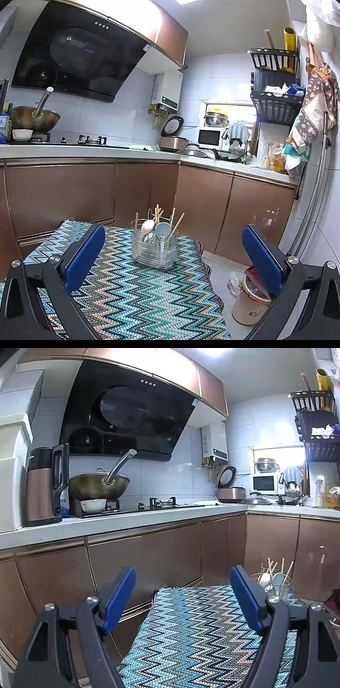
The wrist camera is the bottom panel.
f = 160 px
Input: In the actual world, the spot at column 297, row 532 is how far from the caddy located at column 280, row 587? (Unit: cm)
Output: Approximately 75.8 centimeters.
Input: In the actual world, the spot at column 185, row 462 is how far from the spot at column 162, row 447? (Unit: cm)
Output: Approximately 38.8 centimeters.
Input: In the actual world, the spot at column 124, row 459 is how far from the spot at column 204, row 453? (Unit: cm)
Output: Approximately 131.3 centimeters.
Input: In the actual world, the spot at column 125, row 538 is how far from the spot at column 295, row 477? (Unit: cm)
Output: Approximately 146.8 centimeters.
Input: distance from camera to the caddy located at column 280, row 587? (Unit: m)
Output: Approximately 0.384 meters.
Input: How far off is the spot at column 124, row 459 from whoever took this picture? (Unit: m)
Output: Approximately 0.505 meters.
